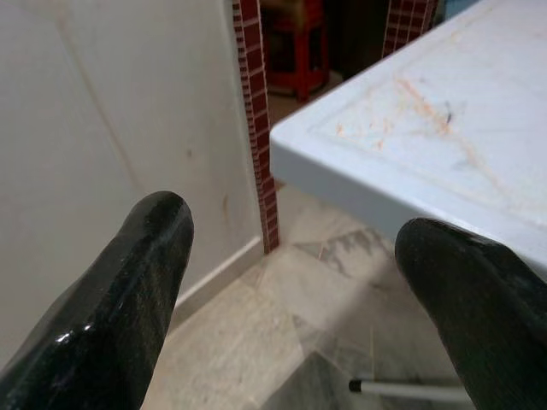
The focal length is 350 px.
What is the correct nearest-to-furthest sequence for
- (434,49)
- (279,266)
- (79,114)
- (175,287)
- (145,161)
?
(175,287) < (434,49) < (79,114) < (145,161) < (279,266)

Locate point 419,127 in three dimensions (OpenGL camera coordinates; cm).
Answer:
(12.8, 6.9, -29.9)

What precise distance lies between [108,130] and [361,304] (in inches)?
29.67

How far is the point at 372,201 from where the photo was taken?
251mm

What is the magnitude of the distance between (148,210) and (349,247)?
1058 mm

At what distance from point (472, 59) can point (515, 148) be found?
0.613 ft

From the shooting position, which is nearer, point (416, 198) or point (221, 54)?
point (416, 198)

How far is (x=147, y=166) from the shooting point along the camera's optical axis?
27.14 inches

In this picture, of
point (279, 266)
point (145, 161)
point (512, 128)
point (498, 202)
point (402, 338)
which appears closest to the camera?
point (498, 202)

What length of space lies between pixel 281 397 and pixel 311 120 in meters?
0.723

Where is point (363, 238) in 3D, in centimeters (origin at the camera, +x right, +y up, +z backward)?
(29.4, -10.6, -111.8)

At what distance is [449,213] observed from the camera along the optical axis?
22.2 centimetres

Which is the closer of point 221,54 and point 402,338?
point 221,54

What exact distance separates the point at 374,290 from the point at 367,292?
0.023 meters

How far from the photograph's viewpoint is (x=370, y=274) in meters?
1.019

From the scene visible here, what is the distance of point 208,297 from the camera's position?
99.1 cm

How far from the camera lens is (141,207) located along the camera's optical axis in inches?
3.51

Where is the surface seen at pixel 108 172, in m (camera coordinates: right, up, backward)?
(-0.303, 0.063, -0.634)

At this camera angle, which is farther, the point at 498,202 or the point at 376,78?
the point at 376,78

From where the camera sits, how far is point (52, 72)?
0.504 m

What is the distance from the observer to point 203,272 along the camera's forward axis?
95.1cm

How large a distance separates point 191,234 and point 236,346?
0.878 m

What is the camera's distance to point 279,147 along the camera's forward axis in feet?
0.976
